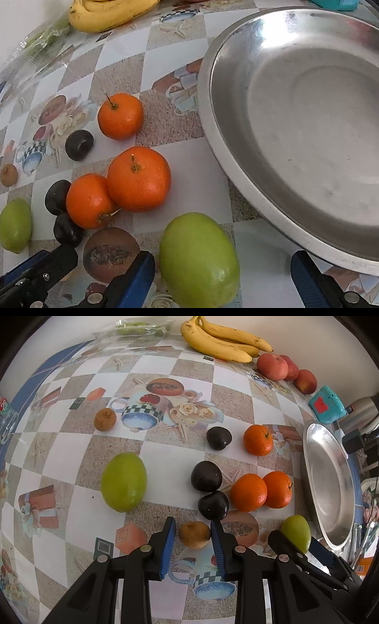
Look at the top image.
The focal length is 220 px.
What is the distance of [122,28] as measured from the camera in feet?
0.894

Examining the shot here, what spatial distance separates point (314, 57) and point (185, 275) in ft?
0.667

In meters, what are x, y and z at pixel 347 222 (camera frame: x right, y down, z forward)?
(0.094, 0.037, 0.100)

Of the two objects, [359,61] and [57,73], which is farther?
[57,73]

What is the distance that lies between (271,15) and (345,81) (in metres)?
0.088

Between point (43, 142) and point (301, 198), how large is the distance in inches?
10.17

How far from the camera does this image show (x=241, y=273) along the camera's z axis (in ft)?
0.353

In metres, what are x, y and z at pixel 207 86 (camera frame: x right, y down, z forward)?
(0.010, -0.043, 0.131)

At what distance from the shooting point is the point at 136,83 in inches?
7.89

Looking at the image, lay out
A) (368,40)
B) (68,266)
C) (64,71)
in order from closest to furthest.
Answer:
(68,266)
(368,40)
(64,71)

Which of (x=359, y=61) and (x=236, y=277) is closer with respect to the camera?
(x=236, y=277)

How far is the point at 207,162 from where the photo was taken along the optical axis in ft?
0.475

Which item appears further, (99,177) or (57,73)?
(57,73)

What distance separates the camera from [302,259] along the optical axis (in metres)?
0.085

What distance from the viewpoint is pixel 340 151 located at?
122 mm

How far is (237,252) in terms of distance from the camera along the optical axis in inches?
4.49

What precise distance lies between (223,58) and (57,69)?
0.279 m

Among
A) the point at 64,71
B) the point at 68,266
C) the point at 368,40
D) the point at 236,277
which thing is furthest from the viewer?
the point at 64,71

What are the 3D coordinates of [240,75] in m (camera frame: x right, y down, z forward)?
(0.037, -0.062, 0.159)

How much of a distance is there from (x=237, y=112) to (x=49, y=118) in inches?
8.74

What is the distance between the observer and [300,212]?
0.107 meters

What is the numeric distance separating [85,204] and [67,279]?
7.5 centimetres

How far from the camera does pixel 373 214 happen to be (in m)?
0.097
